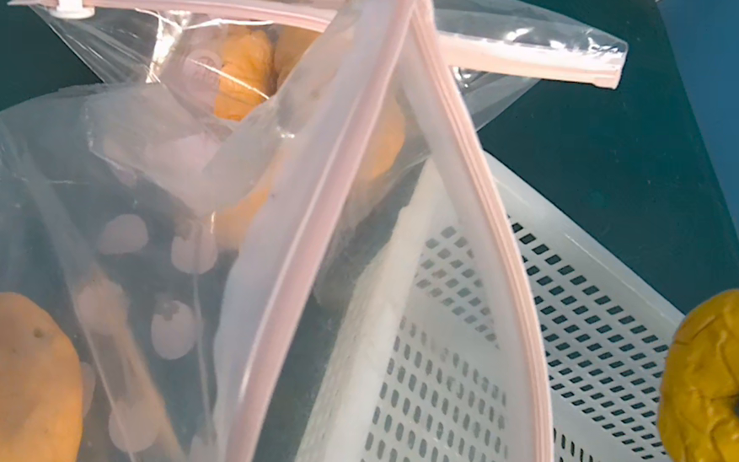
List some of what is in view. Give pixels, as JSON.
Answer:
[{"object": "open zipper bag", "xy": [43, 218]}]

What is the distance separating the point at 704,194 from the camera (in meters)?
0.679

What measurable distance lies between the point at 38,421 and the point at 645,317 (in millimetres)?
344

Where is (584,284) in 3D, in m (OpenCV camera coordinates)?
(0.119, 0.028, 0.379)

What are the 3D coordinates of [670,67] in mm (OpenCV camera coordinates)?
(320, -174, 722)

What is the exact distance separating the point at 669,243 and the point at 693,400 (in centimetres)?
36.6

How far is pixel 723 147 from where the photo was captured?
706 millimetres

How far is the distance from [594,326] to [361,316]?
200 millimetres

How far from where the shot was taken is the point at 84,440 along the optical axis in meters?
0.233

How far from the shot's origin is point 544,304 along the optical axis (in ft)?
1.308

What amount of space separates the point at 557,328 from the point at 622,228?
199 millimetres

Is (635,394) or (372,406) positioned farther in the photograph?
(635,394)

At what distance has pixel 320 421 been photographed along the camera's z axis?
0.243 meters

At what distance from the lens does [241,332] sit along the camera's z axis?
10.3 centimetres

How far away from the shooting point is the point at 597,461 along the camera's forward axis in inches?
18.86

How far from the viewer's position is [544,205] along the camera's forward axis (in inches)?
13.69
